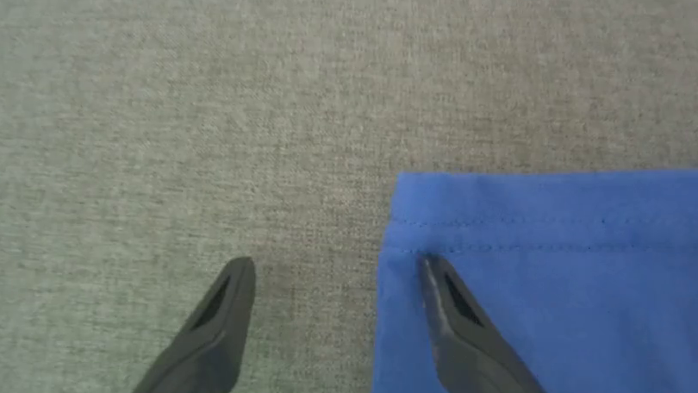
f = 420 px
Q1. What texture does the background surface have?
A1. A woven, cloth-like texture

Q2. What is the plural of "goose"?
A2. Geese

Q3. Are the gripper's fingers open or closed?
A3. The gripper's fingers are open.

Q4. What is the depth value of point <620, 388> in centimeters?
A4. ~9.6 centimeters

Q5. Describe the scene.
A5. A piece of blue fabric with a stitched hem lies on a greyish-brown woven surface, at the lower right of the view. Two dark gripper fingers reach in from the bottom edge, one of them over the fabric.

